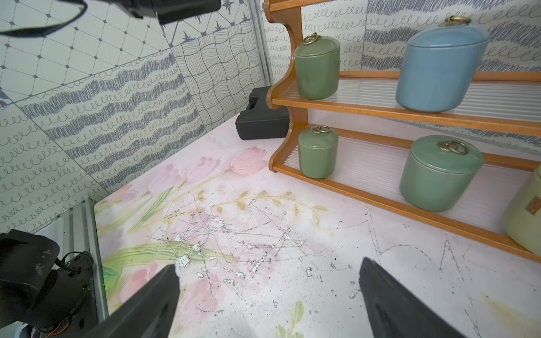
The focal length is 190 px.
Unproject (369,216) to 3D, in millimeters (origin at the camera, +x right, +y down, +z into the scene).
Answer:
(180, 85, 335)

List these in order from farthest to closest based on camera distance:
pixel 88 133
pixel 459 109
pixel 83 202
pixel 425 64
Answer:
pixel 83 202 > pixel 88 133 > pixel 459 109 > pixel 425 64

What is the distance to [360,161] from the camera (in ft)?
1.36

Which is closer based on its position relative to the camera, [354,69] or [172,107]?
[354,69]

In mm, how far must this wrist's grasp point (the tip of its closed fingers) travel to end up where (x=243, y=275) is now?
247

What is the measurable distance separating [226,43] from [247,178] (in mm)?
474

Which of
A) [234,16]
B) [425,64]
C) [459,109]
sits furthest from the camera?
[234,16]

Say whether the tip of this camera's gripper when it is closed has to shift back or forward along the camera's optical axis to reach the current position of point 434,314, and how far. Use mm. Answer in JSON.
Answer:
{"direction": "back", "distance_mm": 34}

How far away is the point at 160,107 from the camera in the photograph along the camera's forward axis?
583 millimetres

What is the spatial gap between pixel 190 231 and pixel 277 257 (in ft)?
0.62

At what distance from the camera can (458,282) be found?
24.8 cm

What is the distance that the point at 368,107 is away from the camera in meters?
0.29

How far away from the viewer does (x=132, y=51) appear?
0.49 meters

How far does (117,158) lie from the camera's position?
0.56 m

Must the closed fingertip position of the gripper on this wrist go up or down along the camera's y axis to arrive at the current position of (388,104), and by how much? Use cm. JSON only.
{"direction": "up", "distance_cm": 13.7}

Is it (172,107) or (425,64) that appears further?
(172,107)

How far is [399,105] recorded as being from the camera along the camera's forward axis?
0.28m

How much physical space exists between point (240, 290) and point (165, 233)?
20.8cm

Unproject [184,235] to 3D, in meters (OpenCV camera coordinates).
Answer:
(-0.170, 0.134, 0.388)

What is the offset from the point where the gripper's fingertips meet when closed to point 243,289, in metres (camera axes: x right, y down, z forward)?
(-0.038, 0.129, 0.199)

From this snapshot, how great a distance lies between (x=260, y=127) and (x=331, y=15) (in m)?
0.34

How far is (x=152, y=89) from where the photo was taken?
1.814 feet

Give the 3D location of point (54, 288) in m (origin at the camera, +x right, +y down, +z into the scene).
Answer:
(-0.321, 0.174, 0.285)

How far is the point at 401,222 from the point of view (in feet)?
1.04

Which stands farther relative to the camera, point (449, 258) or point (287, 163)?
point (287, 163)

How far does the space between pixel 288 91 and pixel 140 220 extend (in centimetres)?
43.2

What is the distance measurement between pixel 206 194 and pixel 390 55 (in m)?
0.55
